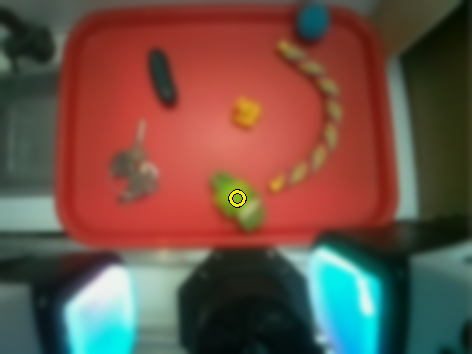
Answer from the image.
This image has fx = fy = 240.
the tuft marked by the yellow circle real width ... 39 mm
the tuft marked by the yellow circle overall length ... 73 mm
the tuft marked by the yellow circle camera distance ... 253 mm
